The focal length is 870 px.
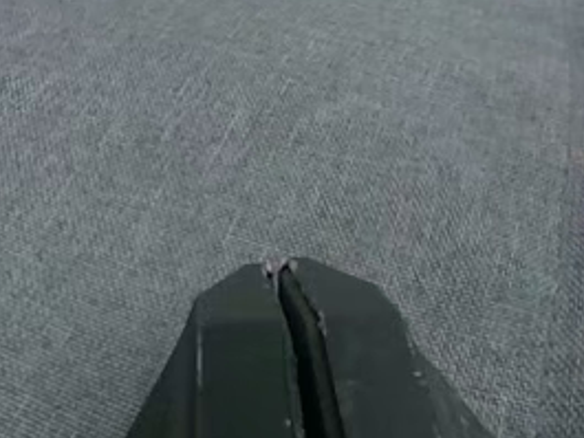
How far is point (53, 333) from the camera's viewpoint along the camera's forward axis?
103mm

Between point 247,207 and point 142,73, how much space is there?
4.0cm

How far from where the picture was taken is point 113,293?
11.0 centimetres

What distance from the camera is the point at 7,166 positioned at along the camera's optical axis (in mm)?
127

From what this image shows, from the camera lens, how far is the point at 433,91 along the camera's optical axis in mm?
163

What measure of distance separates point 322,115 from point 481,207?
0.104 ft

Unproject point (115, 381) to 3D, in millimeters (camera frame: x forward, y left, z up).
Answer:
(99, 21, -19)

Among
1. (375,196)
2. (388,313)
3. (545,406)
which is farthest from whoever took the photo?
(375,196)

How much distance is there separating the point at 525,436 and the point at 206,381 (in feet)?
0.155

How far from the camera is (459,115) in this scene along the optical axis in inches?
6.16

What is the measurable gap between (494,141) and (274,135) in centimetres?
3.8

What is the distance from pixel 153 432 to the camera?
7.0 centimetres

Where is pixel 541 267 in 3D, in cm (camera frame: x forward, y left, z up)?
(12.6, -3.5, -0.7)

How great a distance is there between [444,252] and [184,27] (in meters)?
0.075

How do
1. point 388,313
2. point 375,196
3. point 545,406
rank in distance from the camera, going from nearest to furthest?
1. point 388,313
2. point 545,406
3. point 375,196

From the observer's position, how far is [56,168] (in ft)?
0.421

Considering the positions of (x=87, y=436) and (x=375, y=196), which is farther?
(x=375, y=196)

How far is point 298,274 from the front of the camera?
0.087m

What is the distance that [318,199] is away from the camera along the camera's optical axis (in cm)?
13.1

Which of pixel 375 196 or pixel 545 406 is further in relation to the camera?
pixel 375 196

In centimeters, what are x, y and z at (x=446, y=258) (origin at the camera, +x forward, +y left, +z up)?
(12.4, -2.1, -0.5)
